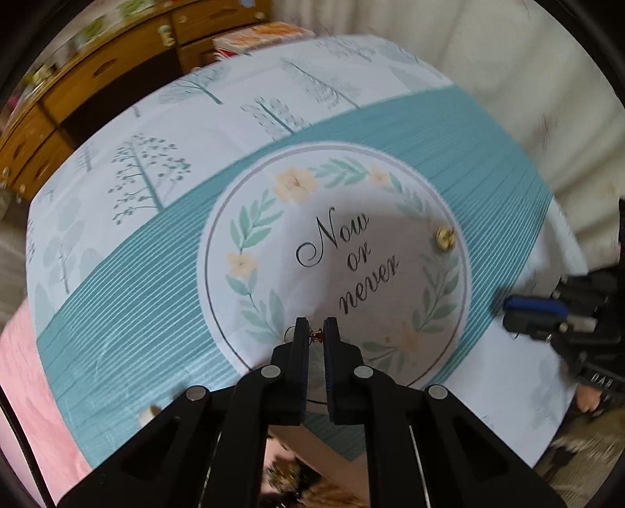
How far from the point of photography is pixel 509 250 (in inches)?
6.87

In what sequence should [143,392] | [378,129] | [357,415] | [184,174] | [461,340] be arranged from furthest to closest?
1. [378,129]
2. [184,174]
3. [461,340]
4. [143,392]
5. [357,415]

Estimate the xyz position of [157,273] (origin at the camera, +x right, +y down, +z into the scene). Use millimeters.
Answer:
(-110, 6, 147)

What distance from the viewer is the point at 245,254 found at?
0.156 meters

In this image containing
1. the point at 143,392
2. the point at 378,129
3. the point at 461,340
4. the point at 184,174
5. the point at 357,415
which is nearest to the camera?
the point at 357,415

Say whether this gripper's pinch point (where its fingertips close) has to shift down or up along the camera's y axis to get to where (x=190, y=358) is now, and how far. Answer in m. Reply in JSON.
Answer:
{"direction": "down", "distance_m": 0.026}

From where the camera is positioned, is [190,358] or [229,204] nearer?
[190,358]

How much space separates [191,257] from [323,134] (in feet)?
0.489

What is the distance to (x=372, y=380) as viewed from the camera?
7.5cm

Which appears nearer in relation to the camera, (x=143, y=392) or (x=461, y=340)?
(x=143, y=392)

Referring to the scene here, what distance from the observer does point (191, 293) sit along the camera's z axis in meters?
0.146

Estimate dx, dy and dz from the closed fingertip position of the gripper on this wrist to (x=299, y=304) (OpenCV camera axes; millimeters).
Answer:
(-7, -10, 19)

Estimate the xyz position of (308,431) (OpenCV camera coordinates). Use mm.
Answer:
(-2, 103, 124)

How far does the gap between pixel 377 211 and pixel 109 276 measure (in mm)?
218

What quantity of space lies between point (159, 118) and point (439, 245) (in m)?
0.305

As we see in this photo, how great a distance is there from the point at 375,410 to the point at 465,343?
0.132 metres

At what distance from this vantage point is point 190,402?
0.061m

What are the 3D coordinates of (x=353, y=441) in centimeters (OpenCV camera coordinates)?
(2.8, 11.7, 12.6)

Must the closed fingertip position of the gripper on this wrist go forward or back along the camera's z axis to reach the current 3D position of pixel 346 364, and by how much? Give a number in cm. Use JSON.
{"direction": "back", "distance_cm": 4.5}

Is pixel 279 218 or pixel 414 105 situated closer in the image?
pixel 279 218

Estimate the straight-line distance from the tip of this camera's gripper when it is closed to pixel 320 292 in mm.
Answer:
29

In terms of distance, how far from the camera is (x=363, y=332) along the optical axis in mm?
147

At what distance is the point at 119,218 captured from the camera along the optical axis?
15.5cm

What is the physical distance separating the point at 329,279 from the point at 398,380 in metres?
0.083

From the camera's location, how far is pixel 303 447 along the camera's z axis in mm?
94

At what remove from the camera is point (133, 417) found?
0.378 feet

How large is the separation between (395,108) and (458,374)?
263 millimetres
